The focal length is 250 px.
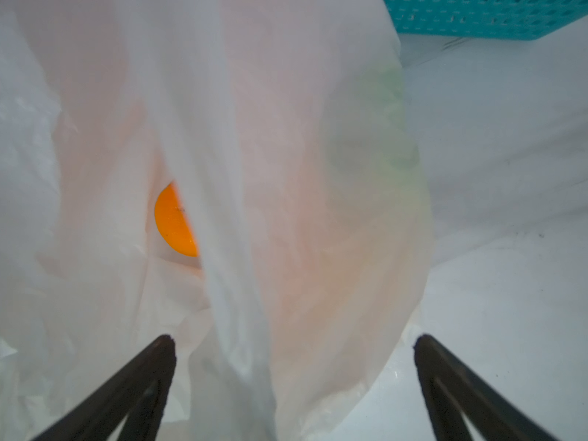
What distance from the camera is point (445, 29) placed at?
0.700ft

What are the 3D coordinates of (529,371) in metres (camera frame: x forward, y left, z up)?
(0.219, -0.201, -0.121)

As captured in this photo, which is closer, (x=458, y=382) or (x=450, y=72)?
(x=458, y=382)

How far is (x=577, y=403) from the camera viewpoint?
21.4cm

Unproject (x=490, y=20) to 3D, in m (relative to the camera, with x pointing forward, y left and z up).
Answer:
(0.193, -0.158, 0.151)

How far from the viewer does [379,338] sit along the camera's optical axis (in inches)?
9.15

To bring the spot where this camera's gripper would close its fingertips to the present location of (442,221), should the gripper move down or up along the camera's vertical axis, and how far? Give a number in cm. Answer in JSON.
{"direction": "up", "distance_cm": 4.5}

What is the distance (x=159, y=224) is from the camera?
0.705ft

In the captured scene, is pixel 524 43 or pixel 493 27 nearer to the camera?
pixel 493 27

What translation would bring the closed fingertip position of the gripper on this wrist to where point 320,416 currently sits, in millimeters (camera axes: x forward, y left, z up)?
(140, -27, -123)

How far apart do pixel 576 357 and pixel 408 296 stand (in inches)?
5.46

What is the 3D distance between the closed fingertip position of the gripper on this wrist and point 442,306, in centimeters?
19.1

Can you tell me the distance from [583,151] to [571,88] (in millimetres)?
54

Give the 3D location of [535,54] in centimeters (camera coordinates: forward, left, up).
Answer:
(22.0, -22.0, 14.1)

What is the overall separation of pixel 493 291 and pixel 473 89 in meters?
0.17

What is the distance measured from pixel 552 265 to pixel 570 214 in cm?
4.4

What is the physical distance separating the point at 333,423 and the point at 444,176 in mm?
237

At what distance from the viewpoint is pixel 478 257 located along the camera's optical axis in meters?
0.22

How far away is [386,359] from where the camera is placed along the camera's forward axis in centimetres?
23.3

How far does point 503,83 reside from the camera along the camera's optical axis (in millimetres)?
223

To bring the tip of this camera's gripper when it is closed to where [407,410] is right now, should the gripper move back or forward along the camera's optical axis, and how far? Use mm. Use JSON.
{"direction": "forward", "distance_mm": 135}

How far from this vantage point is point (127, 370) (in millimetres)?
76

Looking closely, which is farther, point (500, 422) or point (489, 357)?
point (489, 357)

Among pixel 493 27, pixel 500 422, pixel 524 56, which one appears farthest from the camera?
pixel 524 56

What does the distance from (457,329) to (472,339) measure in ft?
0.05

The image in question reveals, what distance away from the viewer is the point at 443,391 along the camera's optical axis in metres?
0.08

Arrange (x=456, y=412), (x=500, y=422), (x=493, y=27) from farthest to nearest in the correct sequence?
(x=493, y=27) → (x=456, y=412) → (x=500, y=422)
